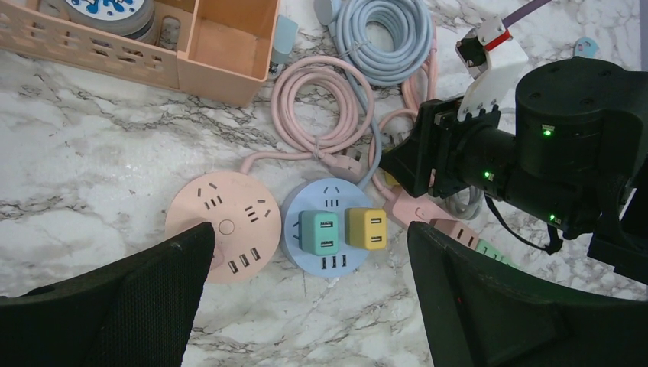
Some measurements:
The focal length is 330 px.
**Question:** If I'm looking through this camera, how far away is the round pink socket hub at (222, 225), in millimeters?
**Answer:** It's about 315mm away.

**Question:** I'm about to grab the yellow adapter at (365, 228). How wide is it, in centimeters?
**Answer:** Close to 4.4cm.

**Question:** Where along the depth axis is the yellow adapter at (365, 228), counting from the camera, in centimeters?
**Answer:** Close to 32.3cm.

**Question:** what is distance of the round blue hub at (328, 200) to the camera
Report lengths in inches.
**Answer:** 14.0in or so.

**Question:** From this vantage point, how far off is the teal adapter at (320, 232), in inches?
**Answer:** 11.9in from the camera.

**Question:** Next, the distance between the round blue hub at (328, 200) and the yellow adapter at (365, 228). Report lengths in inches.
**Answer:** Around 2.2in, point to point.

